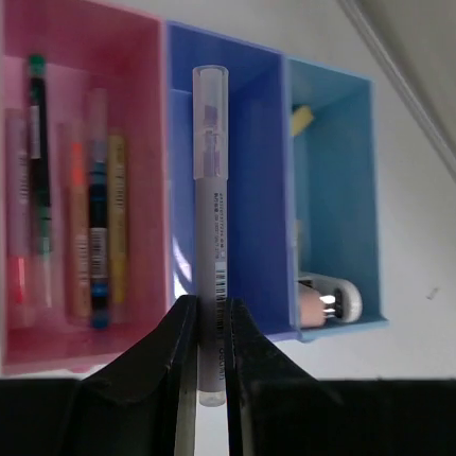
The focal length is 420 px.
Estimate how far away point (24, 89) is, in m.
0.234
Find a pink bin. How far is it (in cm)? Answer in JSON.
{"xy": [94, 45], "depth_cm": 22.1}
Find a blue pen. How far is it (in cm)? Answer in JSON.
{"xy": [97, 98], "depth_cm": 25.4}
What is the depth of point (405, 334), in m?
0.393
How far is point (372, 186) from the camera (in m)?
0.280
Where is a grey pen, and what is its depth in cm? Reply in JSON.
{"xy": [210, 79], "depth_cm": 15.1}
